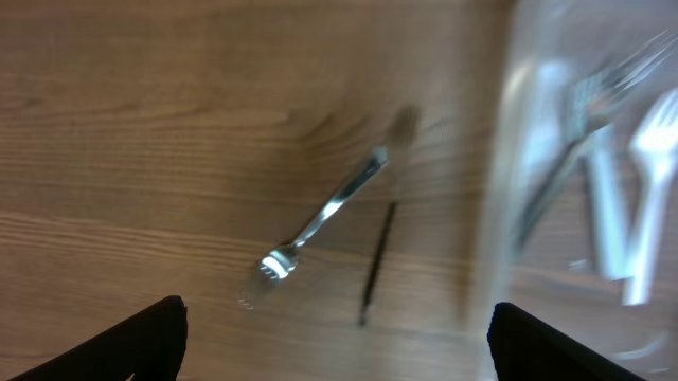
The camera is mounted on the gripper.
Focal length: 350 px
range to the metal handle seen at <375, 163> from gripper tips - 213 mm.
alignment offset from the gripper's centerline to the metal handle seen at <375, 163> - Right: 31 mm, down: 37 mm.
